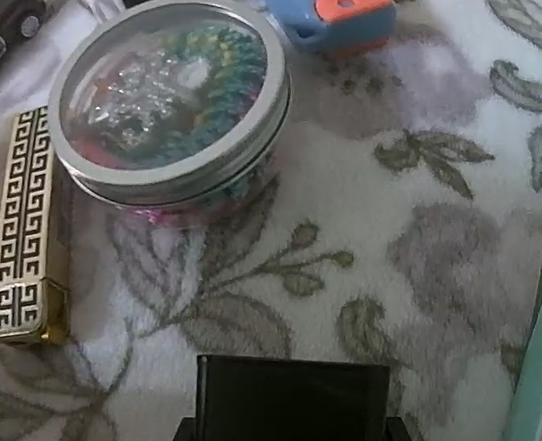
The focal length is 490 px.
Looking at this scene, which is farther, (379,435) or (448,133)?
(448,133)

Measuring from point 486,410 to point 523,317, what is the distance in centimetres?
2.9

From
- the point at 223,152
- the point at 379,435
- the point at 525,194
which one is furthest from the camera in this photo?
the point at 525,194

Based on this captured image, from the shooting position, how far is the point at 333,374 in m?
0.095

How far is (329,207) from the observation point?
0.471 ft

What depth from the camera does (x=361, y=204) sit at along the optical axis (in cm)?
14.3

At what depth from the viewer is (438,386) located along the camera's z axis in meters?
0.120

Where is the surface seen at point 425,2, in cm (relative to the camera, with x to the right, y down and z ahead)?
(5.9, -8.8, 17.4)

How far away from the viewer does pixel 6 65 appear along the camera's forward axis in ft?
0.626

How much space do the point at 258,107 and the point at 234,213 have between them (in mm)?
36

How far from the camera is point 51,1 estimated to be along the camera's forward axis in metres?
0.204

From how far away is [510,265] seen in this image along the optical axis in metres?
0.130

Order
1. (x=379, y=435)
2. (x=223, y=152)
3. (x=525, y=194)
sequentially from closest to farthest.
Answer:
(x=379, y=435) < (x=223, y=152) < (x=525, y=194)

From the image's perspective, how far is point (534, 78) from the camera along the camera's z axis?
0.156 m

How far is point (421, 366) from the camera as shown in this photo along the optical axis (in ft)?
0.402

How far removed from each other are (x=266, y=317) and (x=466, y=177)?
74 millimetres

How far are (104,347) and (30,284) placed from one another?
2.9 cm

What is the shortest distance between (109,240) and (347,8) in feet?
0.346

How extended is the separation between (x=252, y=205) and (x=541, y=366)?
0.091 m

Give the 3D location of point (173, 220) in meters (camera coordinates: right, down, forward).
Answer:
(-0.029, 0.000, 0.144)

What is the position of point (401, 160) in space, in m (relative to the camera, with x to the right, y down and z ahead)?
(0.039, -0.019, 0.147)

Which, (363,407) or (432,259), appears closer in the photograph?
(363,407)

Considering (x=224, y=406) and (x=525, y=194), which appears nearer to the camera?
(x=224, y=406)
